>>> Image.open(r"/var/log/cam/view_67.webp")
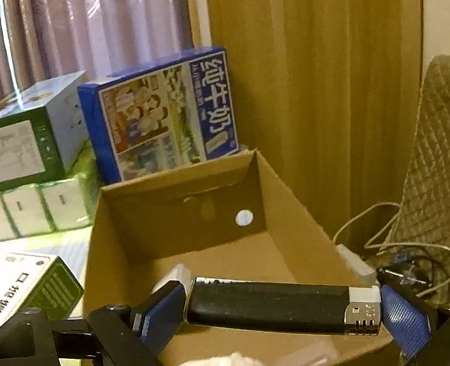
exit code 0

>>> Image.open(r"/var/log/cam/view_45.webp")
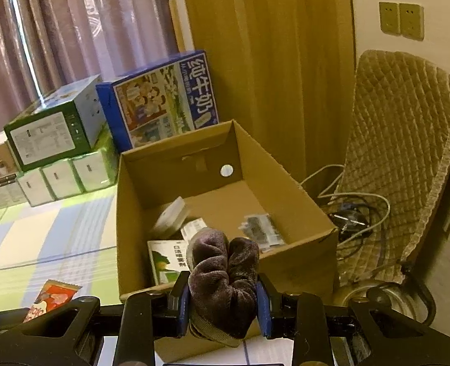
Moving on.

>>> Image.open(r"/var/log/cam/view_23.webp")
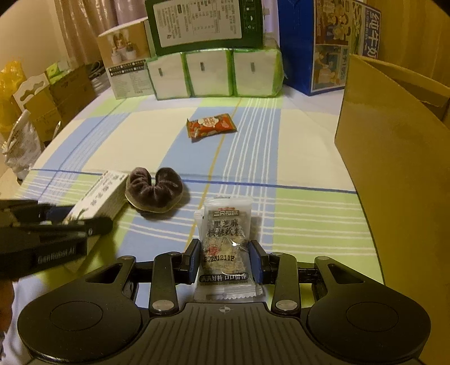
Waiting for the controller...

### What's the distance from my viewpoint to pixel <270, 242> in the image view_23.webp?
17.9cm.

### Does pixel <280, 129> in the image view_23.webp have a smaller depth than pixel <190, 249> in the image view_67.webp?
Yes.

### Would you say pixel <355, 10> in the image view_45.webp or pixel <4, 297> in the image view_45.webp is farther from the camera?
Pixel <355, 10> in the image view_45.webp.

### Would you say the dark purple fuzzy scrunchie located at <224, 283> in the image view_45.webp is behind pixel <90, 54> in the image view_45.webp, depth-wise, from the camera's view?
No.

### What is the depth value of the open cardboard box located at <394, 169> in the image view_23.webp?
12.6cm.

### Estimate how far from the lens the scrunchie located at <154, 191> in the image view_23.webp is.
19.5cm.

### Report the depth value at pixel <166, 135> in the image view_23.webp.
30.5cm.

